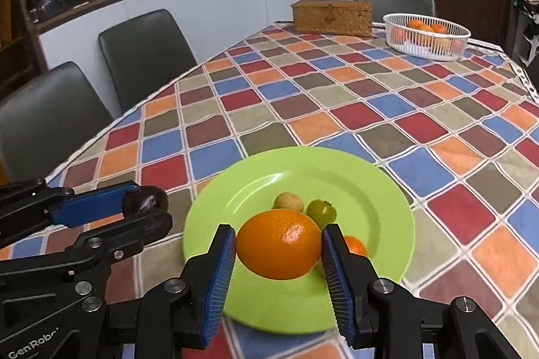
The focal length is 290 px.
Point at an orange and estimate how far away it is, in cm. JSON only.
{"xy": [279, 244], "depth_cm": 11.5}
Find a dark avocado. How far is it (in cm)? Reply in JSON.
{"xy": [144, 201], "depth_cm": 14.7}
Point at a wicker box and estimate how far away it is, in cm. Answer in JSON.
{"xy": [332, 16], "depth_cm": 80.3}
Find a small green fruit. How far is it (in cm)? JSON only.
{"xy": [321, 211], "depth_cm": 25.8}
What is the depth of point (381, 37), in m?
0.791
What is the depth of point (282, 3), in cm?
180.9
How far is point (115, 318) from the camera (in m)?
0.064
